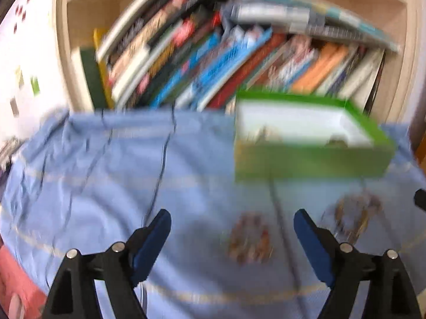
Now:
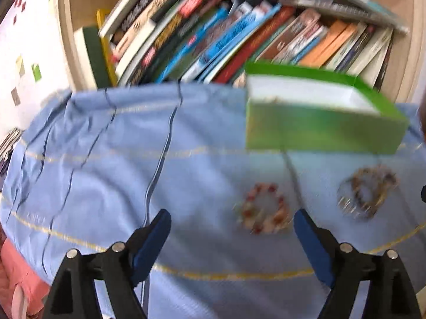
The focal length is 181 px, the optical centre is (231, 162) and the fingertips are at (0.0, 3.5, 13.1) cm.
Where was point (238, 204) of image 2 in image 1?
[225, 235]
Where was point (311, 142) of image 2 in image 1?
[298, 172]
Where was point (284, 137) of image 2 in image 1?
[271, 170]
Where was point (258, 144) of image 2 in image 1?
[246, 175]
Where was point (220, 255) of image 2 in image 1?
[209, 281]
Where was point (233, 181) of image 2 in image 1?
[222, 212]
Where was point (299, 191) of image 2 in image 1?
[283, 223]
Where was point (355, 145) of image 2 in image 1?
[342, 172]
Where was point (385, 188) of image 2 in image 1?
[369, 214]
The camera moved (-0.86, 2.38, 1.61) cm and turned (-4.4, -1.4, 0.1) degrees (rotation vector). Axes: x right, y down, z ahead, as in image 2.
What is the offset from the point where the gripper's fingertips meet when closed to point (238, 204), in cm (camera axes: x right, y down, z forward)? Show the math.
In image 1: (225, 235)
Lens distortion: too large to triangulate
Depth ≈ 18.2 cm
Right of the camera ≈ 0.7 cm
Down from the camera ≈ 4.4 cm
Offset = (right, down, depth) − fingertips = (0.7, 4.4, 18.2) − (0.0, 3.5, 13.1) = (0.7, 0.9, 5.1) cm
Between the fingers? no
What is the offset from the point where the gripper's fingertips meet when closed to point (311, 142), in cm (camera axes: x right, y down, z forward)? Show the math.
In image 1: (298, 172)
Lens distortion: too large to triangulate
Depth ≈ 22.3 cm
Right of the camera ≈ 10.5 cm
Down from the camera ≈ -2.7 cm
Offset = (right, down, depth) − fingertips = (10.5, -2.7, 22.3) − (0.0, 3.5, 13.1) = (10.5, -6.2, 9.2) cm
Between the fingers? no
